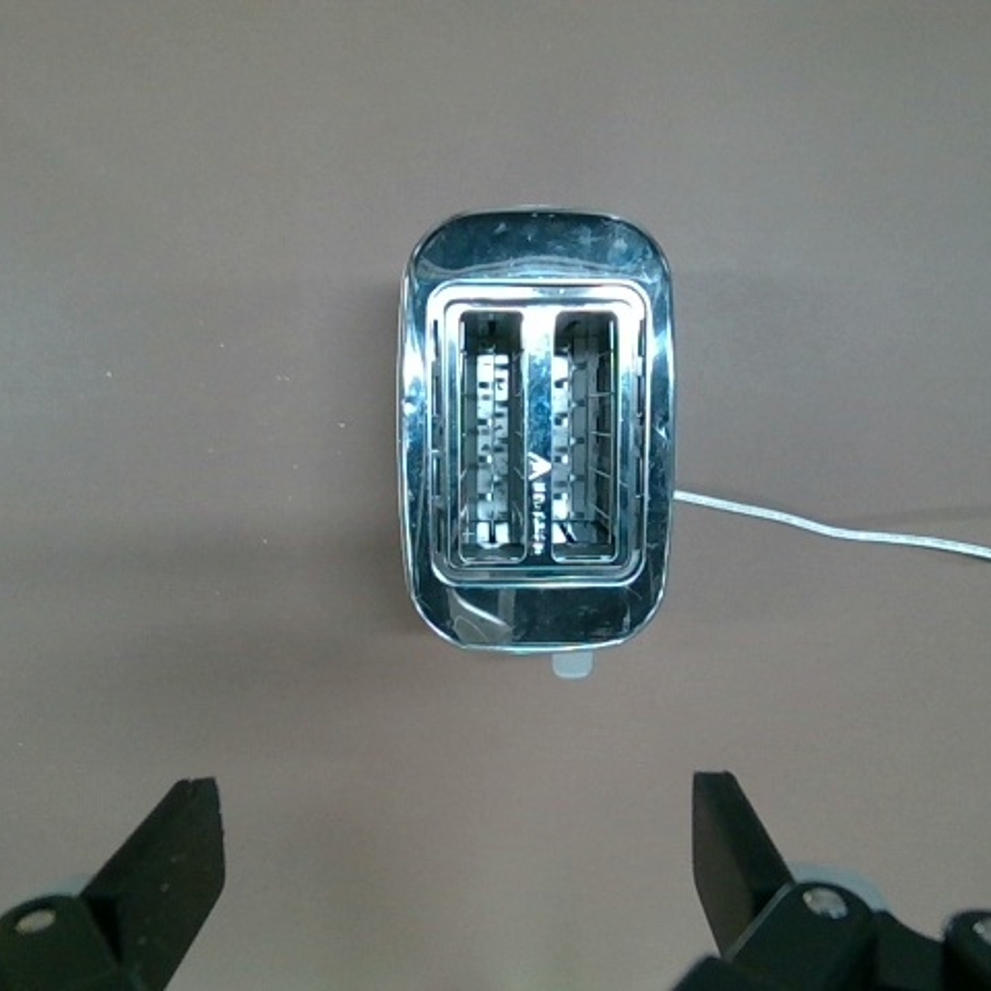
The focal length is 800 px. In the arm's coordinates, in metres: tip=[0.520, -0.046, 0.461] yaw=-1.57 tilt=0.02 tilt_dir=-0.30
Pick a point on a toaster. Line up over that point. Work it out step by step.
Toaster: pixel (535, 484)
Spot straight below the gripper: (483, 555)
Error right in the image ≈ 0.030 m
Error up in the image ≈ 0.041 m
Image right, in the arm's axes = (cos(yaw), sin(yaw)) = (cos(-1.57), sin(-1.57)) = (0.001, -1.000)
Image up, in the arm's axes = (-sin(yaw), cos(yaw)) = (1.000, 0.001)
Move = error right × image right + error up × image up = 0.030 × (0.001, -1.000) + 0.041 × (1.000, 0.001) = (0.041, -0.030) m
Goal = tip + move = (0.520, -0.046) + (0.041, -0.030) = (0.561, -0.076) m
Length of the move = √(0.041² + (-0.030)²) = 0.051 m
Lined up before the move (within 0.02 m)? 0.051 ≥ 0.02, so no
